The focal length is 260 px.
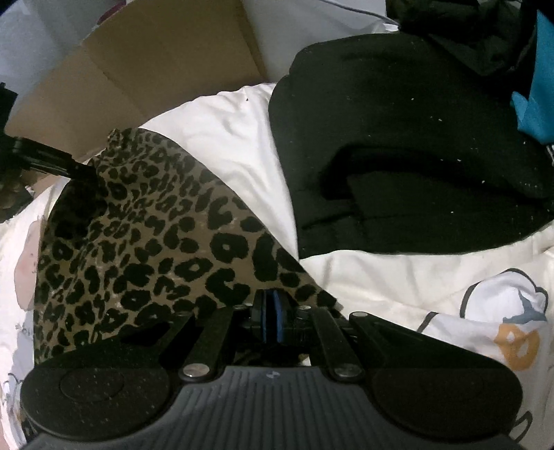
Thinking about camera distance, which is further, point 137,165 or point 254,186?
point 137,165

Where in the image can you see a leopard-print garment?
[156, 242]

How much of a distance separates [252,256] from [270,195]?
0.187 feet

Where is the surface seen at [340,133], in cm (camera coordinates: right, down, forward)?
(4.5, -7.8, 17.3)

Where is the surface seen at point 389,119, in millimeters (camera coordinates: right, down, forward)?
(84, -92, 170)

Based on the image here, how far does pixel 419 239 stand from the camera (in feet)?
0.500

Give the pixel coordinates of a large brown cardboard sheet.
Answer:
(156, 62)

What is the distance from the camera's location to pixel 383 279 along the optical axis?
0.520 ft

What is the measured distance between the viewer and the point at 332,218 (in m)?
0.180

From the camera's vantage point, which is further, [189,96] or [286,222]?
[189,96]

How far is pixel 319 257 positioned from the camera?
17.7 cm

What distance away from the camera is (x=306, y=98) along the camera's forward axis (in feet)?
0.739

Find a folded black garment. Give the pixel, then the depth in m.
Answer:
[416, 156], 0.147 m

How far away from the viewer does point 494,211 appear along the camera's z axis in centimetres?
13.7

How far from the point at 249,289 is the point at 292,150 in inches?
4.80

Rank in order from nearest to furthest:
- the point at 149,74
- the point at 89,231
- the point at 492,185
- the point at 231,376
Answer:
the point at 231,376
the point at 492,185
the point at 89,231
the point at 149,74

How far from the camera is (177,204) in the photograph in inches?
8.80

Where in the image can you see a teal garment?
[540, 87]

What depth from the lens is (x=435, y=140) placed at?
0.489 ft

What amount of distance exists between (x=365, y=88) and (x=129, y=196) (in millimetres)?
277

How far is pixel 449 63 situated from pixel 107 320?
439mm
